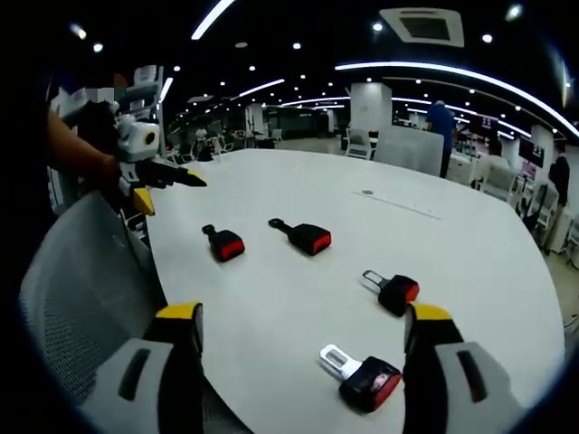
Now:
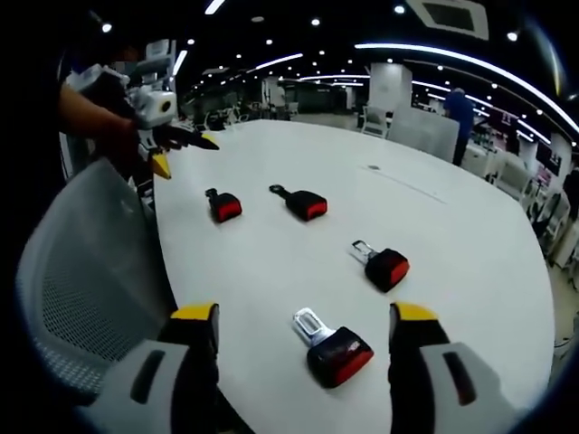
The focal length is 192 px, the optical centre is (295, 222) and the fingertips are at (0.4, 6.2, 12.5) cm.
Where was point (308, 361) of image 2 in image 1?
[340, 393]
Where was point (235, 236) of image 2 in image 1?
[241, 275]
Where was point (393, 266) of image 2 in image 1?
[406, 291]
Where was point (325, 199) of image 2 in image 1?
[328, 231]
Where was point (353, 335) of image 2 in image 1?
[382, 363]
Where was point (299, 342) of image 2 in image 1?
[329, 377]
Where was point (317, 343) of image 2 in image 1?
[348, 376]
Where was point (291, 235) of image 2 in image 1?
[298, 271]
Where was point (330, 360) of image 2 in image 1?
[364, 389]
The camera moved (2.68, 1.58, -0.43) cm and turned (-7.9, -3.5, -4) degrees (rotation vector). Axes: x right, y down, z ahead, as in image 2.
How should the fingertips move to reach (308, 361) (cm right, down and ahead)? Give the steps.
In image 1: (340, 393)
Lens distortion: too large to triangulate
Estimated depth ~ 14.3 cm
Right of the camera ~ 1.2 cm
Down from the camera ~ 12.8 cm
Offset = (right, down, depth) - fingertips = (1.2, 12.8, 14.3) - (0.4, 6.2, 12.5) = (0.8, 6.6, 1.8) cm
Between the fingers? no
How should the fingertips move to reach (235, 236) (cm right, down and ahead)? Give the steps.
In image 1: (241, 275)
Lens distortion: small
Without the rotation = (241, 275) rotated by (7.9, 3.5, 4) degrees = (252, 244)
Disparity in x = 252 - 235 = 17 px
Pixels from centre = 252 - 295 = -43 px
Depth = (focal length * move right - pixels from centre * move ahead) / disparity = (192 * 2.68 - (-43) * (-0.43)) / 17 = (514.56 - 18.49) / 17 = 496.07 / 17 = 29.2 cm
Right of the camera ~ -9.4 cm
Down from the camera ~ 2.2 cm
Offset = (right, down, depth) - fingertips = (-9.4, 2.2, 29.2) - (0.4, 6.2, 12.5) = (-9.8, -4.0, 16.7) cm
Between the fingers? no
